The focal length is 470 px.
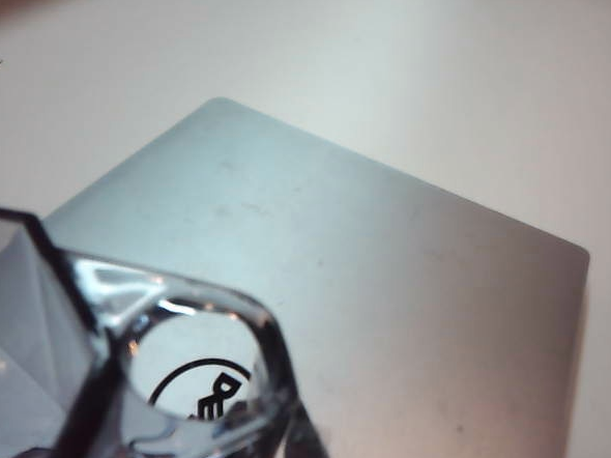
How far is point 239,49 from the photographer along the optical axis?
37.7 cm

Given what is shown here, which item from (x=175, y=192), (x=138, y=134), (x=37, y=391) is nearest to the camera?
(x=37, y=391)

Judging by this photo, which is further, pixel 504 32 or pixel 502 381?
pixel 504 32

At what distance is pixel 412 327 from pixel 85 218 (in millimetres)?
153

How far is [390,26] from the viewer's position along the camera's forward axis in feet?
1.42

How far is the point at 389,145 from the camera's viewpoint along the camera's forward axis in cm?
31.1

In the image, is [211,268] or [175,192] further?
[175,192]

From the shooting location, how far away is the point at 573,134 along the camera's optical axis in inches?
13.46

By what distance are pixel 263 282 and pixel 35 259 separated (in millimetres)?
95

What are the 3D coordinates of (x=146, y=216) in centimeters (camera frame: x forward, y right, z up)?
(22.2, -7.4, 0.6)

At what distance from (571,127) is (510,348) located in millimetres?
230

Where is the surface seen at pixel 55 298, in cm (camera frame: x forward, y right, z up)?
(18.8, -9.8, -2.8)

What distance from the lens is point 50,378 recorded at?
0.17 m

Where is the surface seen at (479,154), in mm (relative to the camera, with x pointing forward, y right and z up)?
(314, 117, 50)

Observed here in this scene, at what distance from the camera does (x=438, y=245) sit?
22.7 centimetres

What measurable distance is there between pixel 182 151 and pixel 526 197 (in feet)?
0.68

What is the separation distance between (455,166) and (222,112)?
5.94 inches

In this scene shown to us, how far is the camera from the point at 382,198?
0.25 m

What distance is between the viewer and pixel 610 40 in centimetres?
46.9

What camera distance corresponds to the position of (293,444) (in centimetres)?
15.9

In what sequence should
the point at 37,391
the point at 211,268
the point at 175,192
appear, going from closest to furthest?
the point at 37,391
the point at 211,268
the point at 175,192

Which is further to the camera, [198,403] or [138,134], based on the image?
[138,134]

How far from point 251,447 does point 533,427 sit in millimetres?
103
